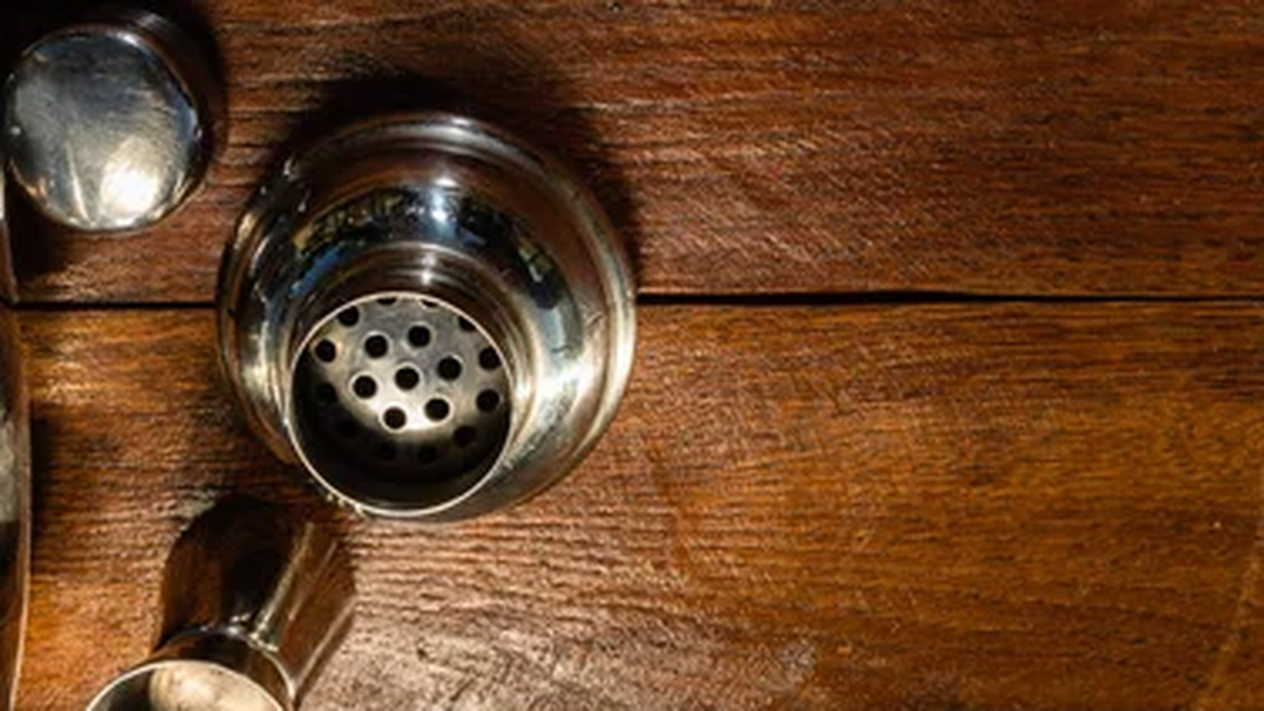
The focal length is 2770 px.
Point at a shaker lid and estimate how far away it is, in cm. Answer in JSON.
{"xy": [112, 122], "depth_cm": 49.4}
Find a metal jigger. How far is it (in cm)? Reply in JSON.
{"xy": [219, 692], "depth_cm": 53.3}
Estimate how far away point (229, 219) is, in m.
0.528
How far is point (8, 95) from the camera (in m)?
0.493
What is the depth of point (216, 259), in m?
0.529
